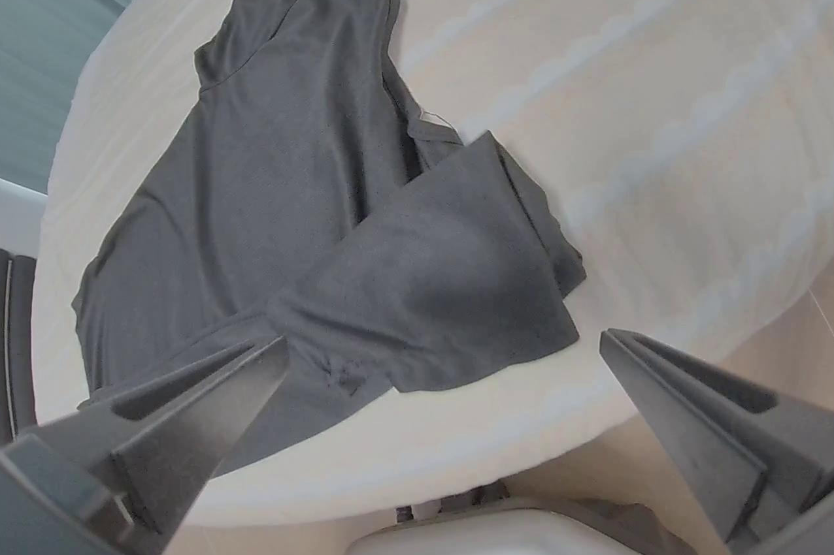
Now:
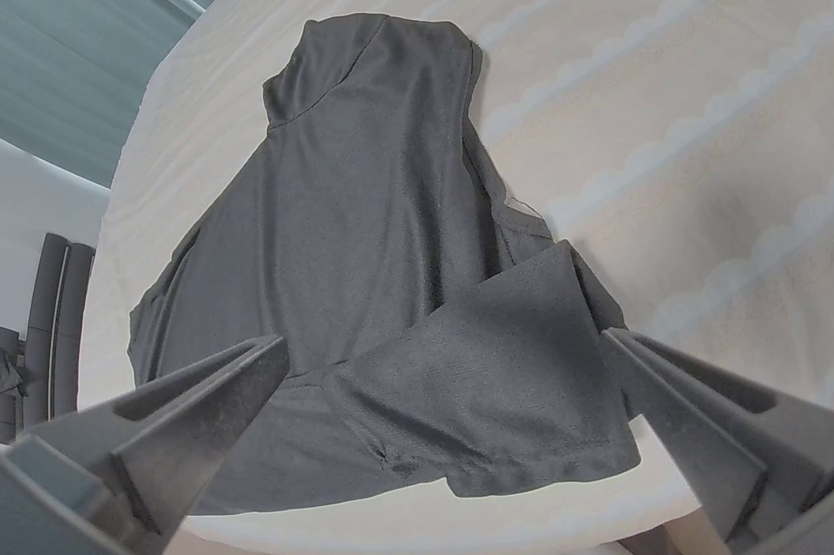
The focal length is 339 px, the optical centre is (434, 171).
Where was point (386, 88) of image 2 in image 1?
[312, 39]
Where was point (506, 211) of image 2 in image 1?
[419, 125]
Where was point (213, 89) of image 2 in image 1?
[146, 68]
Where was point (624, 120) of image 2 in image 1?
[528, 43]
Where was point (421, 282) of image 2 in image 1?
[347, 203]
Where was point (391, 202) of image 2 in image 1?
[317, 137]
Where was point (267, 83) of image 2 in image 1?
[199, 51]
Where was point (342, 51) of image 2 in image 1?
[271, 11]
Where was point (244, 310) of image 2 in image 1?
[183, 268]
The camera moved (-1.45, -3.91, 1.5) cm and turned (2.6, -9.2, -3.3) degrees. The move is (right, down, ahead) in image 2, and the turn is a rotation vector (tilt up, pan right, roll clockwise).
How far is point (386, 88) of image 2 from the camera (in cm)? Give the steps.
Match in image 1: (312, 39)
Lens distortion: too large to triangulate
Depth by eye: about 28.5 cm
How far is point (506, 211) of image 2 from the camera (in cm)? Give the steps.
Match in image 1: (419, 125)
Lens distortion: small
With the camera's turn undone = (419, 125) rotated by (-2.6, 9.2, 3.3) degrees = (476, 141)
Parallax in y = 141 - 211 = -70 px
Pixels from centre = 141 - 171 = -30 px
Depth = (focal length * move down - pixels from centre * move ahead) / parallax = (339 * (-3.91) - (-30) * 1.5) / (-70) = (-1325.49 - (-45)) / (-70) = -1280.49 / (-70) = 18.3 cm
